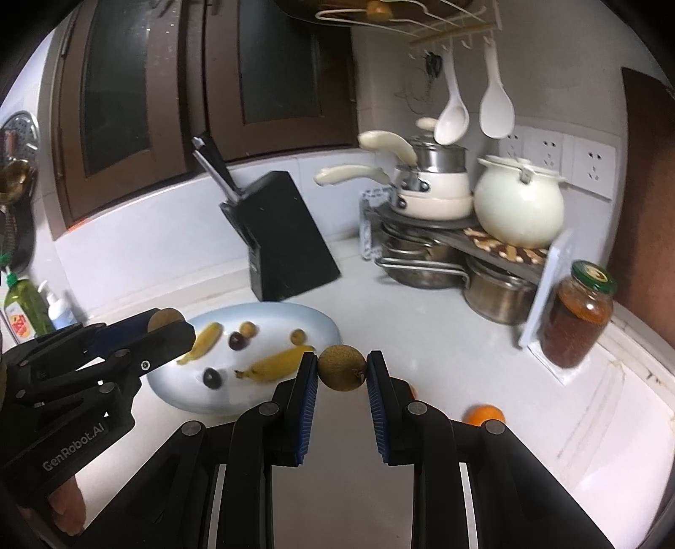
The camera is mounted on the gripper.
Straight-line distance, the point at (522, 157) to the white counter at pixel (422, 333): 38.7 cm.
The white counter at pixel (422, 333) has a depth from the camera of 38.5 cm.
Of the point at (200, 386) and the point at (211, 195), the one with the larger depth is the point at (211, 195).
